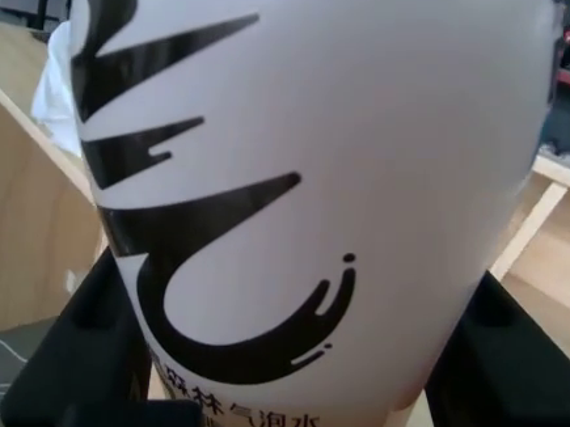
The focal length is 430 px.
> Is the white drink bottle @ [315, 177] more distant from the camera than 1 inch?
A. No
B. Yes
B.
> is the spot at pixel [227, 309] further away than 0.99 inches from cam
A. No
B. Yes
B.
> depth from camera for the spot at pixel [224, 362]
A. 2.6 inches
B. 3.9 inches
A.
> What distance separates the spot at pixel [81, 367] from the camera?
A. 0.6 inches
B. 2.8 inches
C. 1.3 inches
D. 0.3 inches
B.
